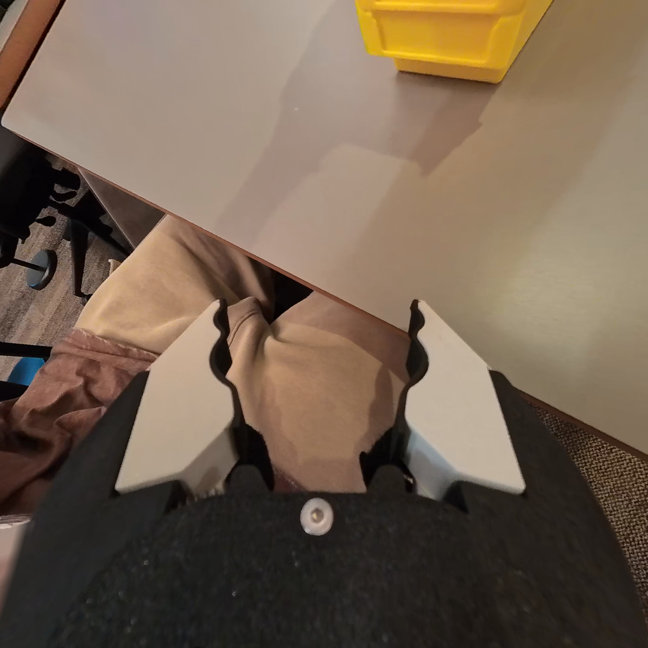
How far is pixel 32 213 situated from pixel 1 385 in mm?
986

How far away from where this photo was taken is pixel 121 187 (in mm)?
335

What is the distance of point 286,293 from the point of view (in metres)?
0.39

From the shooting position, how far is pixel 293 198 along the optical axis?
23.2cm

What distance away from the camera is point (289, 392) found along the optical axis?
0.24 meters

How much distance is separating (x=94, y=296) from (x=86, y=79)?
1.172 ft

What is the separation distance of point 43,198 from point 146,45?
1017 millimetres

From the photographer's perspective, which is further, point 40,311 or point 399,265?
point 40,311

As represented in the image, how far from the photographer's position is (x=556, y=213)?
0.522 ft

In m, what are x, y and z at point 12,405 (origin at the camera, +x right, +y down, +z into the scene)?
(-0.343, 0.090, 0.301)

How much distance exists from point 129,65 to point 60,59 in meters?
0.23

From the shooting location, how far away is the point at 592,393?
137 millimetres

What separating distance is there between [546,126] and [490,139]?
0.03 metres

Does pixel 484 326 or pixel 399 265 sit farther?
pixel 399 265

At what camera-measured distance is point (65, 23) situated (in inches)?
20.01

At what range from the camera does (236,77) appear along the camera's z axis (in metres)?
0.29

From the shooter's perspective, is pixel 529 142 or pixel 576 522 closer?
pixel 576 522

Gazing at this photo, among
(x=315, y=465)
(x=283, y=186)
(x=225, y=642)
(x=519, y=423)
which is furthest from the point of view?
(x=283, y=186)

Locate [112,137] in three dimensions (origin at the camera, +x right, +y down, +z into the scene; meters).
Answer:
(-0.278, -0.245, 0.363)

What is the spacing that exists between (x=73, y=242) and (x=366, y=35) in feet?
5.11

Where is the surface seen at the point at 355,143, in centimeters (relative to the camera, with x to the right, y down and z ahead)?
(2.5, -14.3, 22.1)

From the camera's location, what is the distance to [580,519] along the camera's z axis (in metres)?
0.05

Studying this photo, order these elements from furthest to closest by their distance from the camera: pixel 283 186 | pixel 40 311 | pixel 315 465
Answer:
pixel 40 311, pixel 283 186, pixel 315 465
